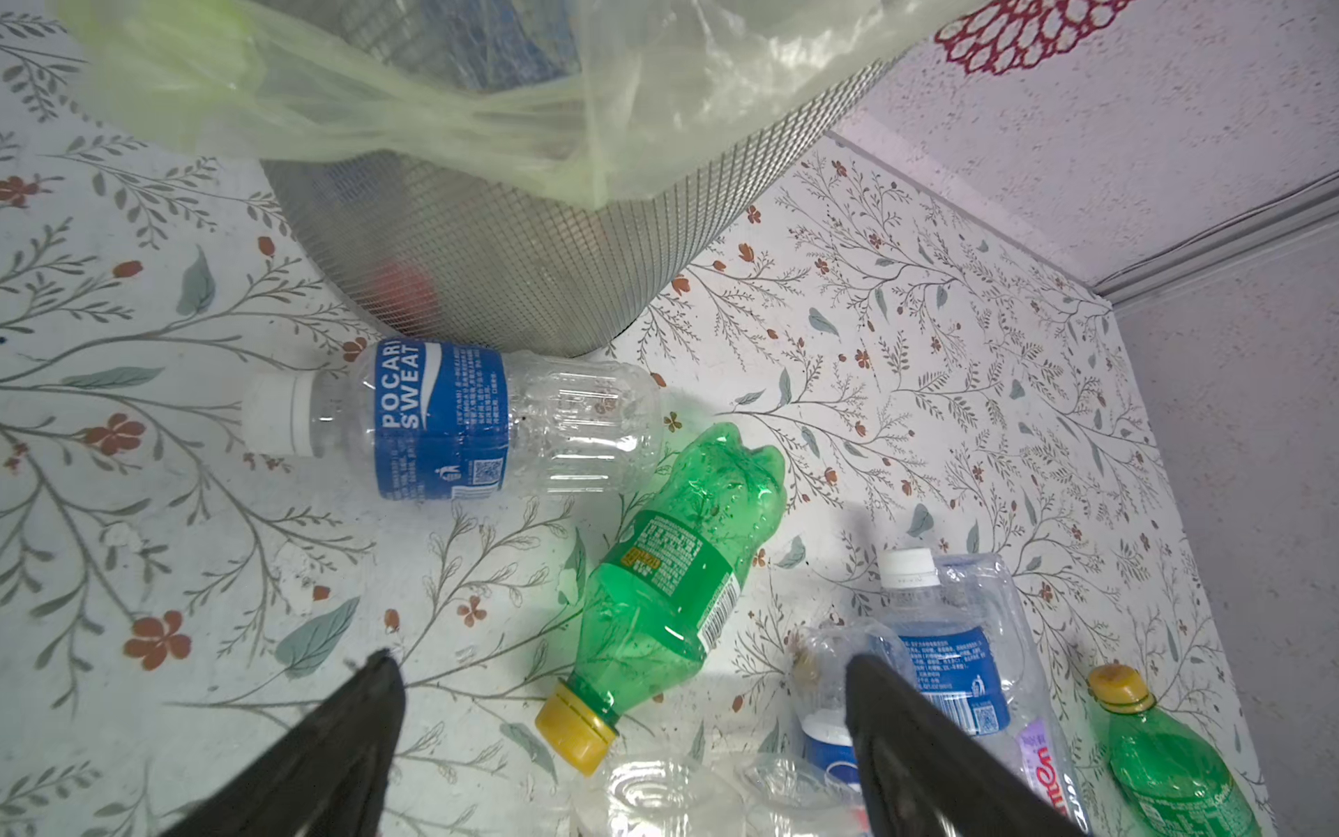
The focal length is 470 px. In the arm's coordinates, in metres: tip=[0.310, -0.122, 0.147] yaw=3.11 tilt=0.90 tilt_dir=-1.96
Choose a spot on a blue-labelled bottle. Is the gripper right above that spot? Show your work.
Blue-labelled bottle: pixel (462, 423)
Spot straight below the gripper: (513, 636)
Gap right in the image ≈ -0.035 m
Gap up in the image ≈ 0.073 m
Image right, in the arm's axes = (cos(yaw), sin(yaw)) = (cos(3.11), sin(3.11)) = (-1.000, 0.032)
Image up, in the arm's axes = (-sin(yaw), cos(yaw)) = (-0.032, -1.000)
Move = gap right · image right + gap up · image up = -0.035 · (-1.000, 0.032) + 0.073 · (-0.032, -1.000) = (0.033, -0.074) m
New position = tip + move = (0.310, -0.122) + (0.033, -0.074) = (0.343, -0.196) m
Length of the move = √(0.033² + (-0.074)²) = 0.081 m
Lined up (within 0.02 m)? 0.081 ≥ 0.02, so no
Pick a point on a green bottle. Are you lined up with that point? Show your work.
Green bottle: pixel (662, 591)
Spot straight below the gripper: (513, 636)
Gap right in the image ≈ 0.048 m
Gap up in the image ≈ 0.018 m
Image right, in the arm's axes = (cos(yaw), sin(yaw)) = (cos(3.11), sin(3.11)) = (-1.000, 0.032)
Image up, in the arm's axes = (-sin(yaw), cos(yaw)) = (-0.032, -1.000)
Move = gap right · image right + gap up · image up = 0.048 · (-1.000, 0.032) + 0.018 · (-0.032, -1.000) = (-0.049, -0.016) m
New position = tip + move = (0.310, -0.122) + (-0.049, -0.016) = (0.261, -0.138) m
Length of the move = √((-0.049)² + (-0.016)²) = 0.052 m
Lined up (within 0.02 m)? 0.052 ≥ 0.02, so no
